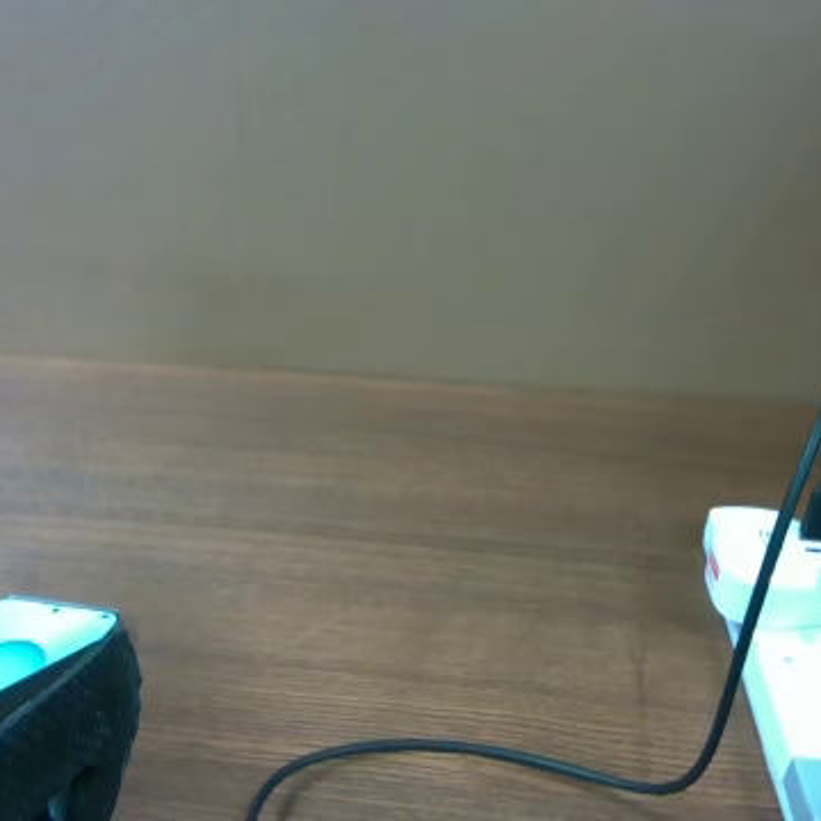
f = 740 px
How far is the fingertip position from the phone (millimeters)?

Around 328 mm, I'd say.

